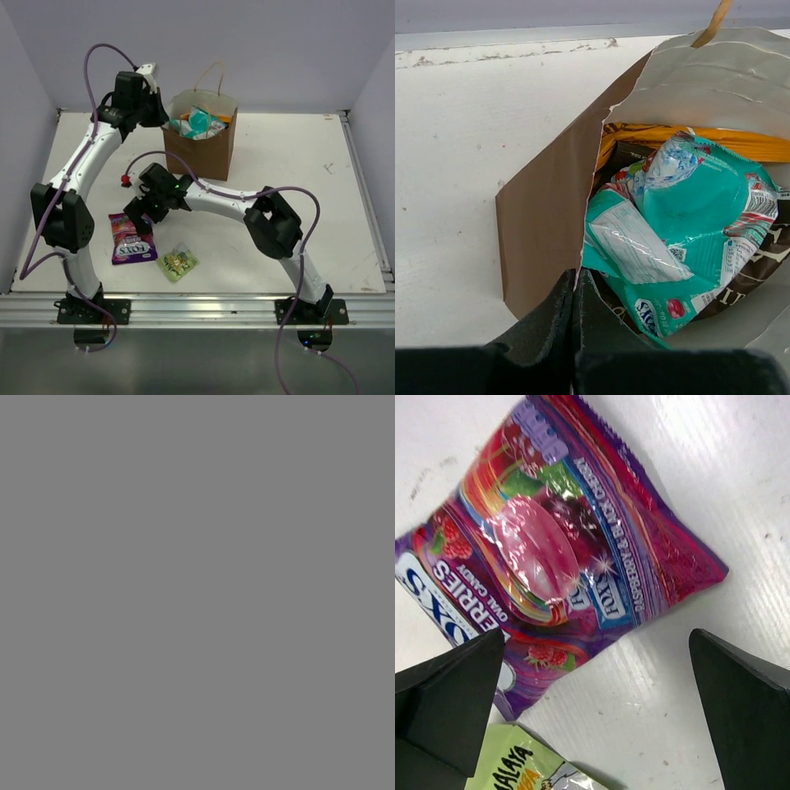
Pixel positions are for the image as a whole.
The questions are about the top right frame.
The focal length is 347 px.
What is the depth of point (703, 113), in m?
0.227
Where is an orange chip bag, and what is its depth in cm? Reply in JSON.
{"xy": [751, 145], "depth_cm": 24.5}
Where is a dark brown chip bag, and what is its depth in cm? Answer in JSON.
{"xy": [761, 258], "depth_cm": 23.7}
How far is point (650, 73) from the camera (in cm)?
17.7
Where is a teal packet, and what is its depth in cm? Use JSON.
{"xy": [699, 213], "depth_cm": 20.9}
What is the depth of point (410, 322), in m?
0.328
